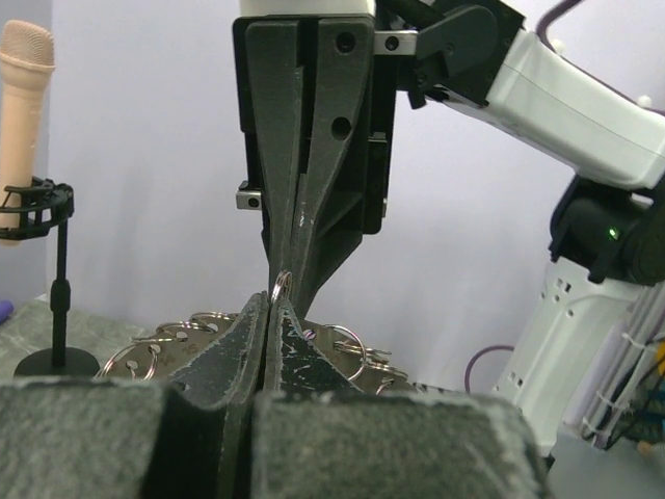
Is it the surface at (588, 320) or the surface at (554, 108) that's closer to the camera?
For the surface at (588, 320) versus the surface at (554, 108), closer to the camera is the surface at (554, 108).

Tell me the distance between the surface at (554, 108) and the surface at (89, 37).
distance from the surface at (554, 108) to the surface at (89, 37) is roughly 68.6 centimeters

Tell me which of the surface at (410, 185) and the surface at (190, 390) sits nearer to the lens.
Comparing how far the surface at (410, 185) and the surface at (190, 390) are from the camera, the nearer is the surface at (190, 390).

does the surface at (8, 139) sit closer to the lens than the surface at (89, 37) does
yes

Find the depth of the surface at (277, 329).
The estimated depth of the surface at (277, 329) from the camera is 11.1 centimeters.

